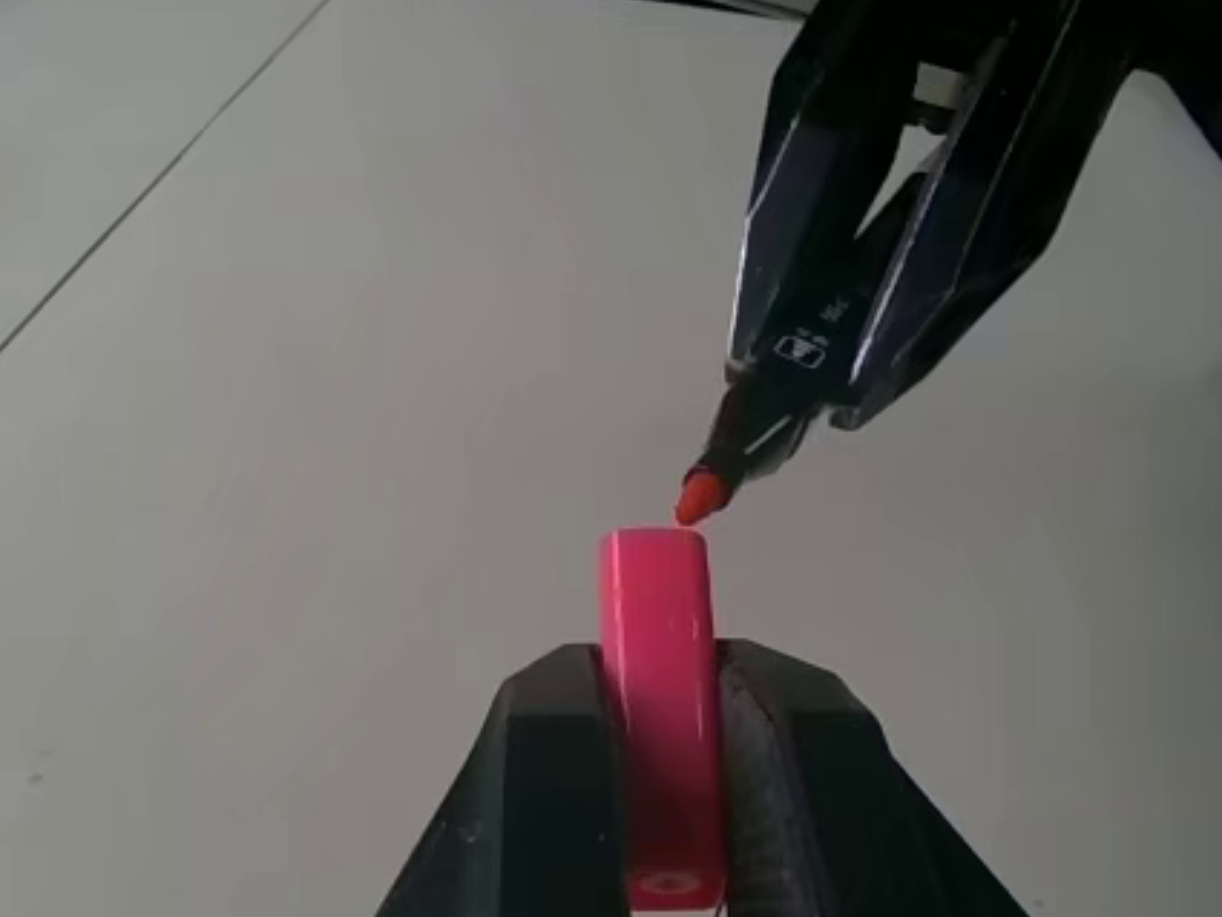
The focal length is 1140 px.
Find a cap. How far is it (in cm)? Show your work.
Pixel: (662, 653)
Endpoints: (650, 526), (675, 908)
Size in pixels = √((675 − 650)² + (908 − 526)²) = 383 px
Real size ≈ 3.2 cm
Depth = focal length × real size ÷ size in pixels = 1140 × 3.2 ÷ 383 = 9.5 cm
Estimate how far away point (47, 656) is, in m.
0.210
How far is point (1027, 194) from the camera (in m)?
0.119
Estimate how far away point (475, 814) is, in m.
0.073
